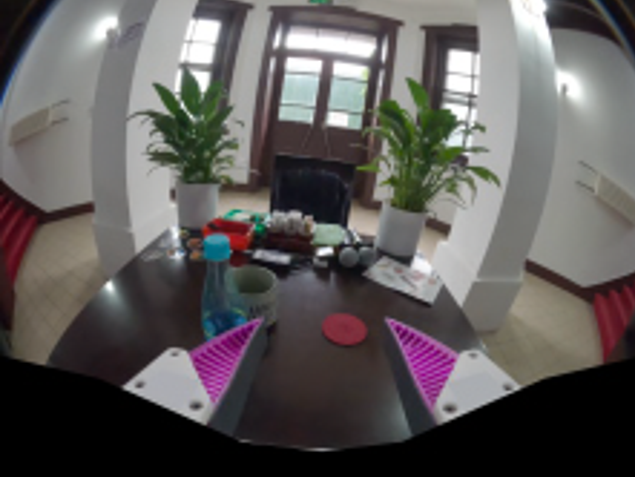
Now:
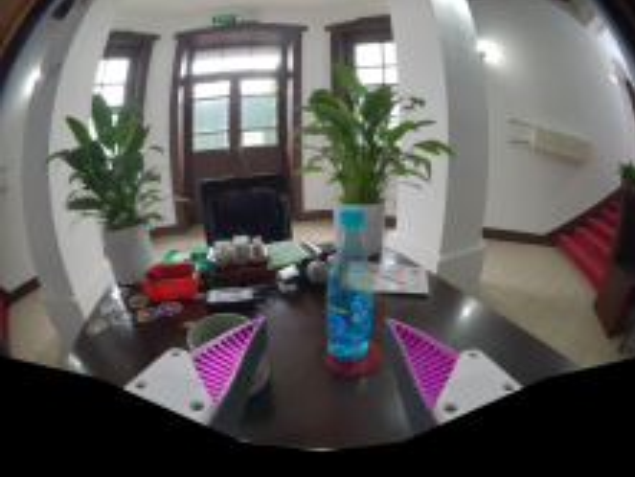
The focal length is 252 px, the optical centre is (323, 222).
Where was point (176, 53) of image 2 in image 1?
[271, 24]
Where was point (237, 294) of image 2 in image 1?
[278, 257]
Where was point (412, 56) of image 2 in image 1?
[493, 76]
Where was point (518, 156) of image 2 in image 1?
[581, 200]
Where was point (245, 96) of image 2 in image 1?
[336, 77]
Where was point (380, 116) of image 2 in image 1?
[439, 134]
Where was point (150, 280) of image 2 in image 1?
[210, 229]
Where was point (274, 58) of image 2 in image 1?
[369, 47]
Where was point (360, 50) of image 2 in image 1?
[453, 55]
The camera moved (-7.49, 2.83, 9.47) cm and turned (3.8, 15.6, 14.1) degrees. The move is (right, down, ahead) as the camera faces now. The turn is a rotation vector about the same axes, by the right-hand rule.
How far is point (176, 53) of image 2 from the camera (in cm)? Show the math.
Same point in image 1: (271, 24)
Lens distortion: too large to triangulate
Depth by eye ≈ 245.3 cm
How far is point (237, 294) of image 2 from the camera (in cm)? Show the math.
Same point in image 1: (278, 257)
Lens distortion: too large to triangulate
Depth by eye ≈ 50.1 cm
